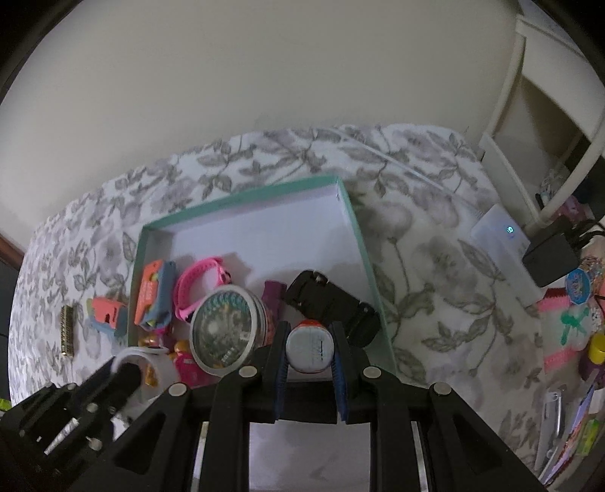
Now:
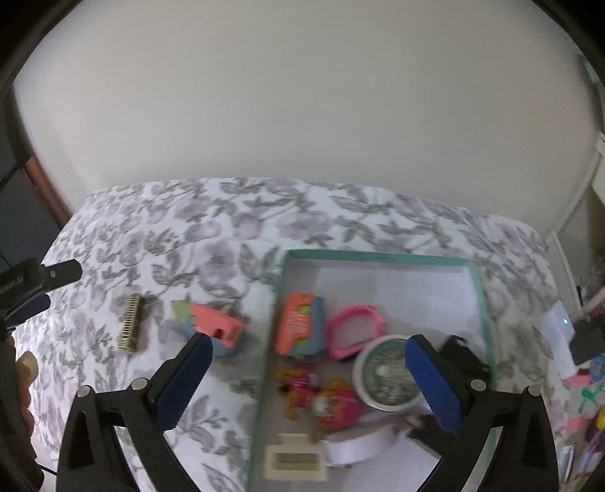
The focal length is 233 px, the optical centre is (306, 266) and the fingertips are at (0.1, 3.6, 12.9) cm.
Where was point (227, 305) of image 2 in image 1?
[117, 291]
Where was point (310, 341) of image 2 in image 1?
[154, 307]
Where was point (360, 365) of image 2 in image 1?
[192, 324]
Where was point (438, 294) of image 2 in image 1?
[300, 225]
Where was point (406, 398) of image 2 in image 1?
[233, 358]
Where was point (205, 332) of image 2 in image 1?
[100, 320]
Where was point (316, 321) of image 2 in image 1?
[160, 286]
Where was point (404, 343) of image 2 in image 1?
[229, 293]
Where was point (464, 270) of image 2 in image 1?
[335, 189]
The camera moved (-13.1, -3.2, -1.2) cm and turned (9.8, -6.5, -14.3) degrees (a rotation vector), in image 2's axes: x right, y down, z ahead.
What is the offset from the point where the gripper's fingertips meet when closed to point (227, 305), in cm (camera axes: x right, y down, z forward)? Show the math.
In image 1: (117, 291)
Lens distortion: too large to triangulate
Estimated depth: about 26.2 cm
Right of the camera: about -9.4 cm
Down from the camera: about 4.7 cm
From the fingertips = (right, down, depth) - fingertips = (-9.4, 4.7, 26.2) - (0.1, 3.6, 12.9) = (-9.5, 1.1, 13.3) cm
Between the fingers? no
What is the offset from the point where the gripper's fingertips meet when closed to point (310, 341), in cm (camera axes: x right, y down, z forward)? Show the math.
In image 1: (154, 307)
Lens distortion: too large to triangulate
Estimated depth: about 19.9 cm
Right of the camera: about 0.3 cm
Down from the camera: about 6.6 cm
From the fingertips = (right, down, depth) - fingertips = (0.3, 6.6, 19.9) - (0.1, 3.6, 12.9) = (0.2, 3.0, 7.0) cm
Between the fingers? no
